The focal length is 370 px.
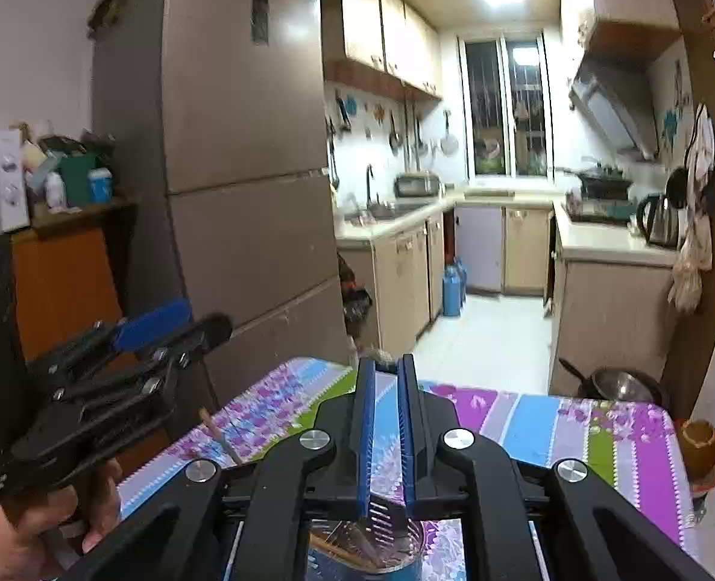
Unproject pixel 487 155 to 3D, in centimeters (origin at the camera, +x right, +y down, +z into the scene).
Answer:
(115.3, -120.0, 302.0)

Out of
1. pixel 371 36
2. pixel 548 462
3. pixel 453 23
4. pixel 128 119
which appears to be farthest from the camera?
pixel 453 23

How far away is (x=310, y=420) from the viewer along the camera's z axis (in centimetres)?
60.3

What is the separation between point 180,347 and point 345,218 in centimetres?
199.6

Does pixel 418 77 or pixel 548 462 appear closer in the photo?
pixel 548 462

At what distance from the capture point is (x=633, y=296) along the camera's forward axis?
3.654ft

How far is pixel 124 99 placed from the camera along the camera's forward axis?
0.744 m

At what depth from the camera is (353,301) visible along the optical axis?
1661mm

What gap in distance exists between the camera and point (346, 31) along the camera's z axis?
1.482m

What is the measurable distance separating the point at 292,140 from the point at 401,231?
983 mm

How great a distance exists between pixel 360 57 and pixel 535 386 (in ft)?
6.272

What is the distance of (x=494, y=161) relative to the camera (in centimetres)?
301.7

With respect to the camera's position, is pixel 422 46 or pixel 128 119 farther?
pixel 422 46

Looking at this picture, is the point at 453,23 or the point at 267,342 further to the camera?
the point at 453,23

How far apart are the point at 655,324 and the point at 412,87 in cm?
214.6

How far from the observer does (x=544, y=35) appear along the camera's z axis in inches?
91.14

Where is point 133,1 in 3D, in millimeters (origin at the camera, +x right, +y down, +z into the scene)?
(-633, -762, 633)

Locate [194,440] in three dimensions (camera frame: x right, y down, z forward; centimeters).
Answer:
(-28.0, 25.8, 55.4)

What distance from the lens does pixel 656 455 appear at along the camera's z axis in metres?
0.370

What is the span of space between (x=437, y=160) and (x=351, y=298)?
201.6 centimetres

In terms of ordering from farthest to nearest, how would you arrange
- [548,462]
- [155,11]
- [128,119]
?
[128,119] → [155,11] → [548,462]

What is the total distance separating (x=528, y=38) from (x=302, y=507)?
3.565m

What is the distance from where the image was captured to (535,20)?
2.213 meters
